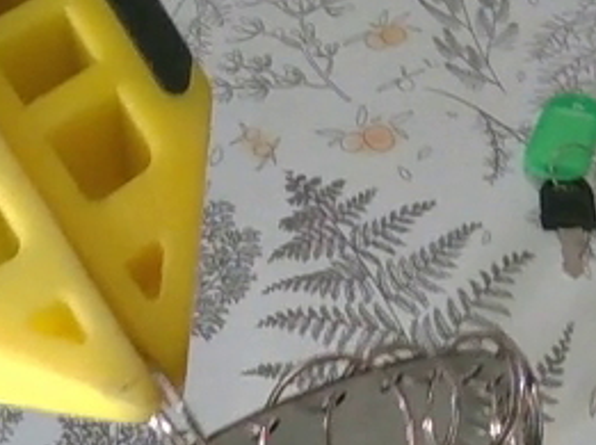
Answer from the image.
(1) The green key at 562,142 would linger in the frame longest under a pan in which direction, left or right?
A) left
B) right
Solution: B
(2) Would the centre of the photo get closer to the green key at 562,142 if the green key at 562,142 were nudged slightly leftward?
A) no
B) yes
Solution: B
